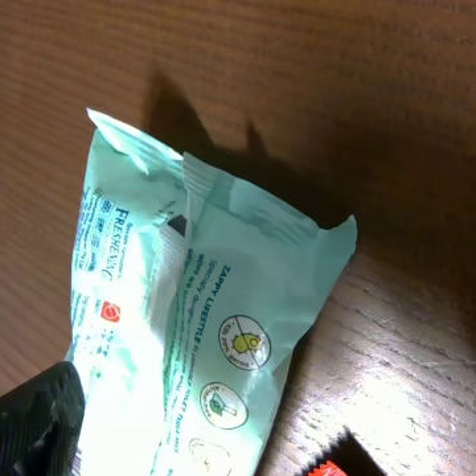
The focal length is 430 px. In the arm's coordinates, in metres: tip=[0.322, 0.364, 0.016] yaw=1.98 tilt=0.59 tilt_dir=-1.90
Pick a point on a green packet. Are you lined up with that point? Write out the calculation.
Green packet: pixel (206, 266)
Going straight down, the gripper lands at: (277, 391)
Offset right in the image ≈ -0.015 m
Offset up in the image ≈ 0.027 m
Image right, in the arm's axes = (cos(yaw), sin(yaw)) = (cos(1.98), sin(1.98)) = (-0.398, 0.917)
Image up, in the arm's axes = (-sin(yaw), cos(yaw)) = (-0.917, -0.398)
Move = offset right × image right + offset up × image up = -0.015 × (-0.398, 0.917) + 0.027 × (-0.917, -0.398) = (-0.019, -0.025) m
New position = tip + move = (0.322, 0.364) + (-0.019, -0.025) = (0.303, 0.339) m
Distance to move = √((-0.019)² + (-0.025)²) = 0.031 m
Lined up (within 0.02 m)? 0.031 ≥ 0.02, so no
